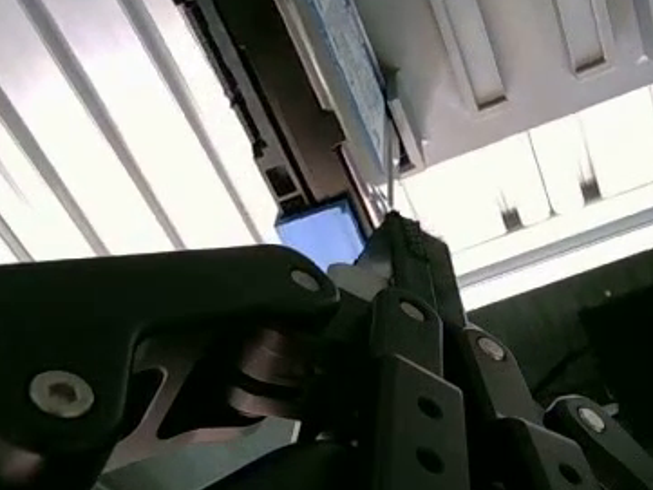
- Which would the camera see as farther away: the surface at <40, 340> or the disk seen at <270, 64>?
- The disk seen at <270, 64>.
- Estimate the camera's range to the surface at <114, 38>. Write numbers in words.
- Thirty-three centimetres.
- please estimate depth for the surface at <492, 105>
Write numbers in words.
- Thirty-one centimetres.
- Would you say the surface at <301, 257> lies more than 20 centimetres from where the camera is? True or false?
- False.
- What's the distance from my viewpoint to the surface at <214, 239>? Write numbers in words.
- Thirty-seven centimetres.
- How much distance separates the camera from the surface at <489, 140>? Write numbers in words.
- Thirty-three centimetres.
- Work out how far the surface at <492, 105> is from the disk seen at <270, 64>. Write numbers in words.
- Sixteen centimetres.
- At what distance from the camera does the surface at <33, 452> appear? Write numbers in words.
- Seven centimetres.
